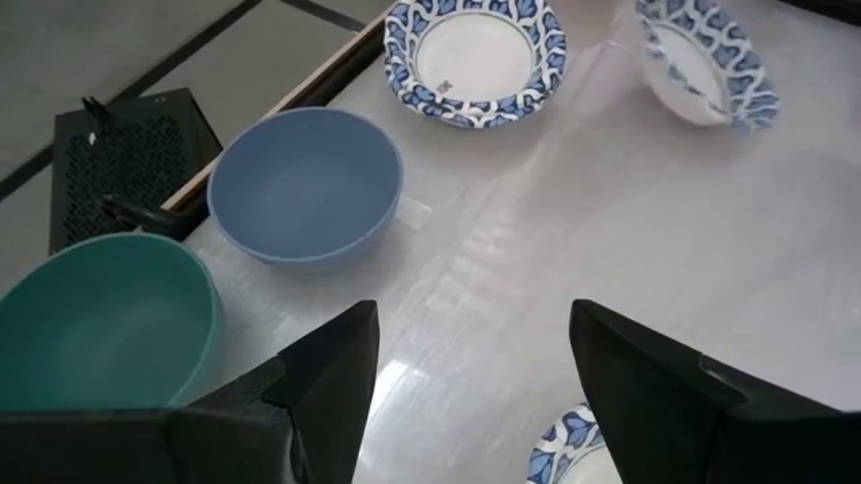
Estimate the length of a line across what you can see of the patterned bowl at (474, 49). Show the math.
Physical size ~ 18.8 cm
Edge pixels: (385, 63), (564, 63)
Size in the image = 564 - 385 = 179 px
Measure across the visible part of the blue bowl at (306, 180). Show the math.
Physical size ~ 14.9 cm
Edge pixels: (214, 170), (396, 204)
Size in the image = sqrt((396 - 214)**2 + (204 - 170)**2) = 185 px
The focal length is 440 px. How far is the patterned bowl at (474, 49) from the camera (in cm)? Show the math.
Distance from the camera = focal length * physical size / size in the image = 440 * 18.8 / 179 = 46.2 cm
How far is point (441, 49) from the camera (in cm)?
49.9
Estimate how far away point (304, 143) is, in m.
0.398
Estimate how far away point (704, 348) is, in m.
0.361
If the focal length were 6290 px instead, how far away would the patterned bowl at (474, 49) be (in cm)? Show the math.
Distance from the camera = focal length * physical size / size in the image = 6290 * 18.8 / 179 = 660.6 cm
